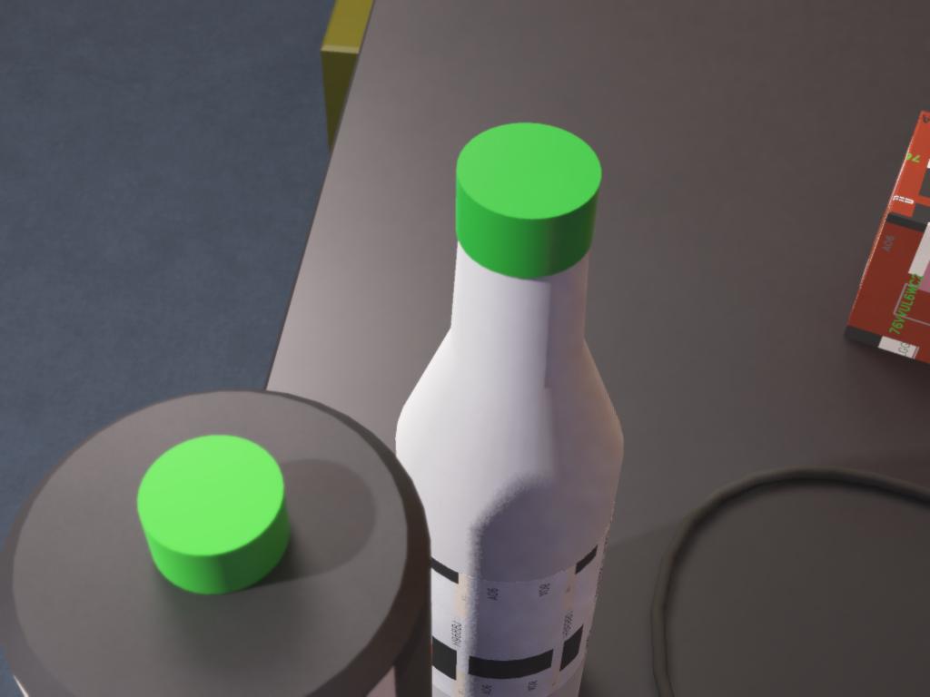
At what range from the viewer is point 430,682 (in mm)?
243

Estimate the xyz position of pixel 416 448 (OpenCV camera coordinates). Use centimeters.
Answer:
(-1.2, 2.5, 31.7)

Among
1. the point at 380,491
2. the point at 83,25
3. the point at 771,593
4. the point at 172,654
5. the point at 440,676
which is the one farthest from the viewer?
the point at 83,25

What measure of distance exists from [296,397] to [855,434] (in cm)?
33.0

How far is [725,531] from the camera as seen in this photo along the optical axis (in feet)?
1.562

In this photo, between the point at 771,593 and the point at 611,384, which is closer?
the point at 771,593

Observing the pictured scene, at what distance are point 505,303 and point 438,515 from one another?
0.231 ft

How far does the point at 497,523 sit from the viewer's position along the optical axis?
31.0 cm

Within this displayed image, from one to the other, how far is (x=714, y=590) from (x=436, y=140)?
10.73 inches

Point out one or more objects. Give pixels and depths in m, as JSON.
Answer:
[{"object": "bottle", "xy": [516, 426], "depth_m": 0.296}]

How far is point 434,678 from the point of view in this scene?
0.387 m

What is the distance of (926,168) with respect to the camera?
0.503 metres

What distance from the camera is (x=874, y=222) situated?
0.589 meters

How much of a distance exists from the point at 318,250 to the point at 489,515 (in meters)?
0.284

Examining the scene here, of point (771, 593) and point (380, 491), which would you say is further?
point (771, 593)

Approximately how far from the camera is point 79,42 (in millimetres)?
2038

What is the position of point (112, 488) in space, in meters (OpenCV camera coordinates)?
(-0.062, 0.025, 0.220)

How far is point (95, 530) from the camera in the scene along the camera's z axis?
8.46 inches
